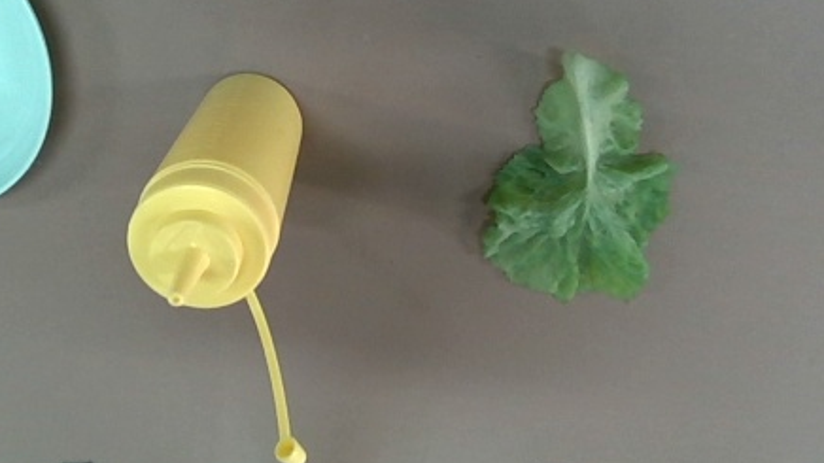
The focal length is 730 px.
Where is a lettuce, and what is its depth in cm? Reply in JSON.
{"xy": [579, 201], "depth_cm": 45.6}
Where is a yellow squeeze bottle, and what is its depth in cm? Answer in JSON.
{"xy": [205, 223], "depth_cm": 29.8}
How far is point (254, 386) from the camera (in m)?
0.555
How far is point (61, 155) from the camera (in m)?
0.474
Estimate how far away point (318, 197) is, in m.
0.481
